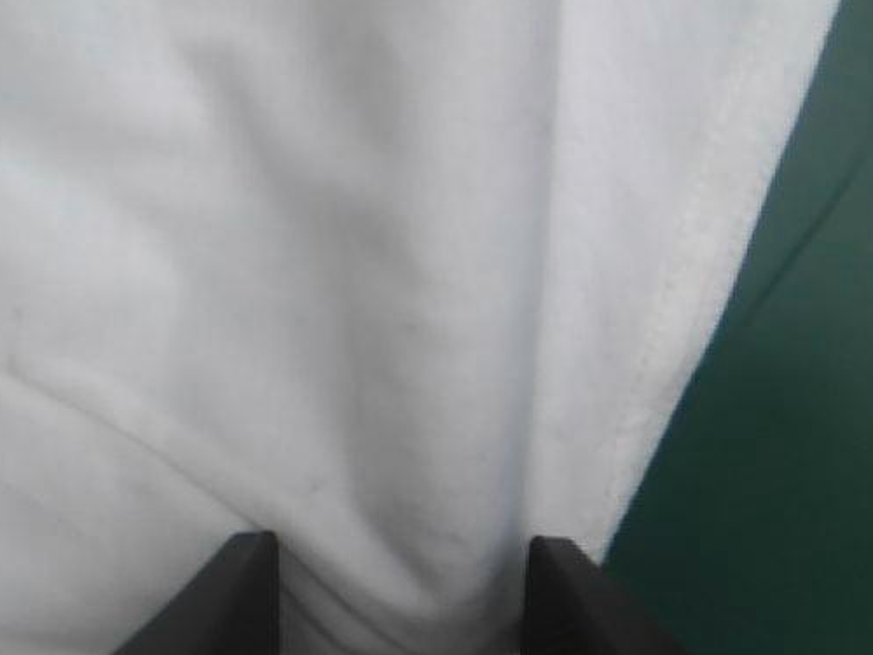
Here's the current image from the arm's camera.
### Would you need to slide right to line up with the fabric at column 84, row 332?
No.

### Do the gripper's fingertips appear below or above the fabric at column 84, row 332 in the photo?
Below.

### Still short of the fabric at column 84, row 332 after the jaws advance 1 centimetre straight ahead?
Yes.

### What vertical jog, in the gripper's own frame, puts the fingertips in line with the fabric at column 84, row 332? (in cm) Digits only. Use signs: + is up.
3.2

